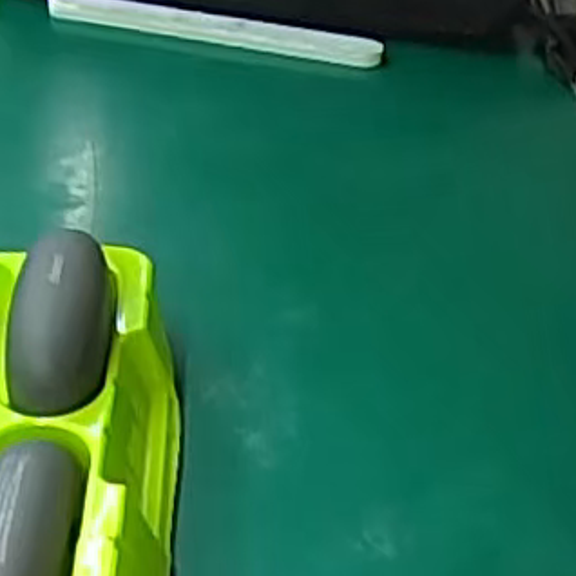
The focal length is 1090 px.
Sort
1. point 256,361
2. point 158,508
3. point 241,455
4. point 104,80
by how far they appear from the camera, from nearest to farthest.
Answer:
point 158,508 → point 241,455 → point 256,361 → point 104,80

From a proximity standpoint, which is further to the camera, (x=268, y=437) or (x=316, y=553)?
(x=268, y=437)

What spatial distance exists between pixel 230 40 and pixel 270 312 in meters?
0.228

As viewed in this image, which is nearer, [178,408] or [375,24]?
[178,408]

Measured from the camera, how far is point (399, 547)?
29.9cm

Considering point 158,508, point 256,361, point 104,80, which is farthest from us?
point 104,80

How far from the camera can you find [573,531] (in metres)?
0.305

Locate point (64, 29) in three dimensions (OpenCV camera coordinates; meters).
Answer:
(-0.116, -0.135, 0.580)

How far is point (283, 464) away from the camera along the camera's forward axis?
0.323m

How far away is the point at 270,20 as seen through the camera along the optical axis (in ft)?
1.888

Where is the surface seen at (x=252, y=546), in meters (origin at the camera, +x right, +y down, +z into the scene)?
(-0.009, 0.069, 0.293)

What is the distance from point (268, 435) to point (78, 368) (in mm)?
65

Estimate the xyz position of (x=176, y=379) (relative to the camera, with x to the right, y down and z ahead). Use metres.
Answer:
(-0.034, 0.028, 0.341)

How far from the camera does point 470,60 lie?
0.584m

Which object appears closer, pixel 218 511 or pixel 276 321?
pixel 218 511

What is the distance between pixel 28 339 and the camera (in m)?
0.299

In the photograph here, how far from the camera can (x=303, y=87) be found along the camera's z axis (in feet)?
1.796

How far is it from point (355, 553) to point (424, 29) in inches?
14.09

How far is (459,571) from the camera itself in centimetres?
29.3

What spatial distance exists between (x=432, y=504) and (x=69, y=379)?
0.108m

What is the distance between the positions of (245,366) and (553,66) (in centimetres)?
28.8

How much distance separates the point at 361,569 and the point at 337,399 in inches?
2.83

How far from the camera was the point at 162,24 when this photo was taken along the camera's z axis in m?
0.572
